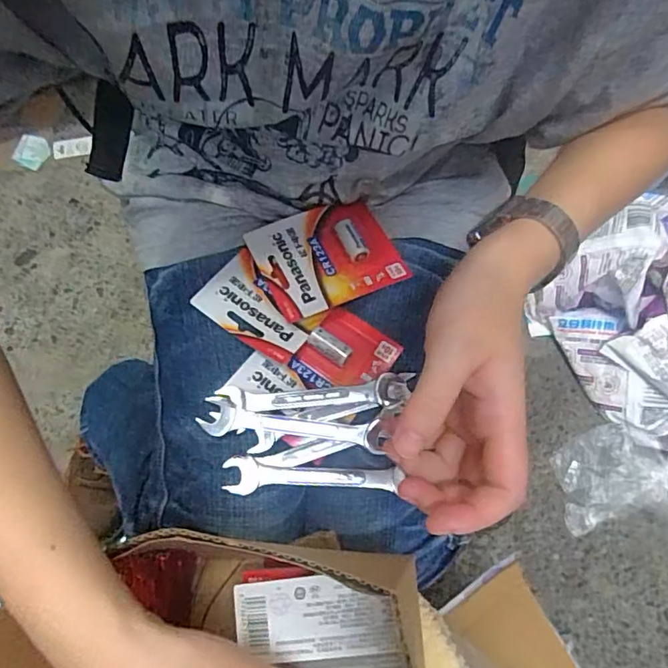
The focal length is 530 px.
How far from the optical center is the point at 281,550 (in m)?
0.255

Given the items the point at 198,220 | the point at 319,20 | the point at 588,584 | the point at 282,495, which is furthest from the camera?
the point at 588,584

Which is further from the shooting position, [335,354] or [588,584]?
[588,584]

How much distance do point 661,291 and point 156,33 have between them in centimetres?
77.5

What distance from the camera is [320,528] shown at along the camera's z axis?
379 millimetres

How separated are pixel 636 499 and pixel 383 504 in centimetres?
58.5

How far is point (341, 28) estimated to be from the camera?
10.77 inches

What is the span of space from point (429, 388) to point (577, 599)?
67.5cm

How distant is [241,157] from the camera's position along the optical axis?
42.7cm

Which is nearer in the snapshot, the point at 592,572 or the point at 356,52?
the point at 356,52

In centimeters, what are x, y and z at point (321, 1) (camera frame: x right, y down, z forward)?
(-0.6, -17.0, 27.1)

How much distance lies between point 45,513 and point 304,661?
0.155m

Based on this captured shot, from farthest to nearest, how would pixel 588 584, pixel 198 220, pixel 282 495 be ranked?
1. pixel 588 584
2. pixel 198 220
3. pixel 282 495

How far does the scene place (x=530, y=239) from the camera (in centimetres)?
27.0

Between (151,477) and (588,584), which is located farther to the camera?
(588,584)

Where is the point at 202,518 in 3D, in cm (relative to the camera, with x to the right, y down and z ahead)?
(-9.3, 13.0, 37.4)

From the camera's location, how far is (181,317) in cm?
42.0

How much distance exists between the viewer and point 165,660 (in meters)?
0.221

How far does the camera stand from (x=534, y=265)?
0.269m

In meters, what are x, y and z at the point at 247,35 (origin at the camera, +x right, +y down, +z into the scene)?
(-0.048, -0.164, 0.291)

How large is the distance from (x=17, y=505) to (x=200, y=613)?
161 millimetres

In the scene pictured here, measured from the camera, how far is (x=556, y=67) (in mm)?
314

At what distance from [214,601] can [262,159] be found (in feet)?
1.054
